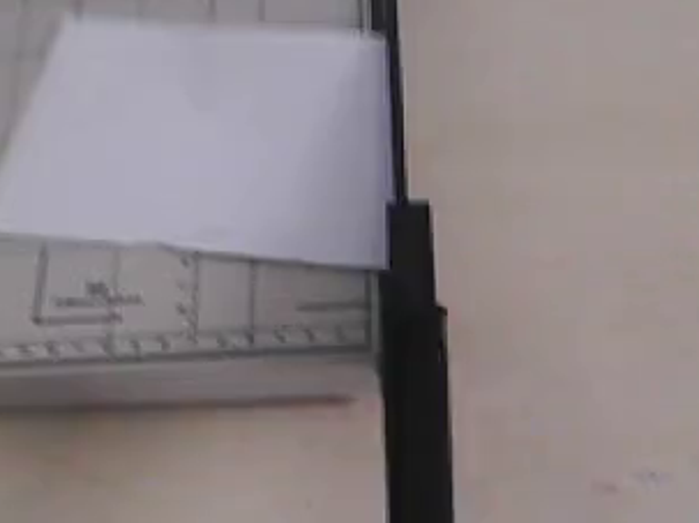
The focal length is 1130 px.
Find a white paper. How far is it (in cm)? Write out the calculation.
Position in the image: (208, 139)
Endpoints: (24, 118), (385, 153)
Apparent span = sqrt((385 - 24)^2 + (153 - 118)^2) = 363 px
Physical span ≈ 14.4 cm
Depth = focal length * physical span / apparent span = 1130 * 14.4 / 363 = 44.8 cm
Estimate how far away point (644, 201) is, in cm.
42.6
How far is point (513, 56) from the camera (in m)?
0.471
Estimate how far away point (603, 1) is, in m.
0.477
